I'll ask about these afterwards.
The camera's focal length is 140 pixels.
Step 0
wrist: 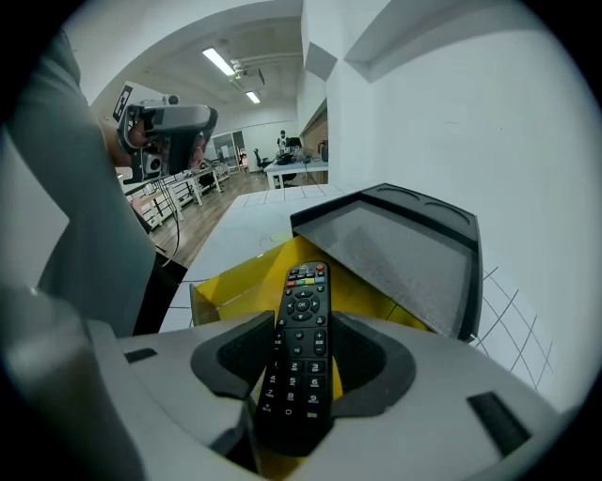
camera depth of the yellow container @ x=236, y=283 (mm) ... 170
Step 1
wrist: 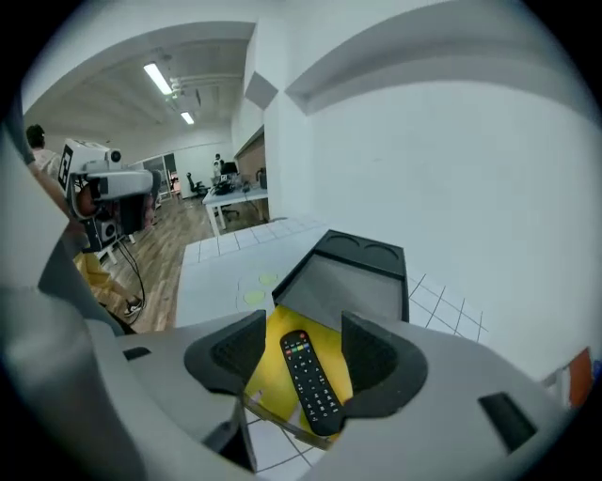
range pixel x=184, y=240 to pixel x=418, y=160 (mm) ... 3075
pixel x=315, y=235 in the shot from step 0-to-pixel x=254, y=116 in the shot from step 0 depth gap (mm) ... 4063
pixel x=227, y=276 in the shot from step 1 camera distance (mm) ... 347
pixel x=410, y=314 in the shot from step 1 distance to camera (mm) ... 242
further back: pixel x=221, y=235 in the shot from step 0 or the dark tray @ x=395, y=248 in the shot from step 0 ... pixel x=221, y=235 in the shot from step 0
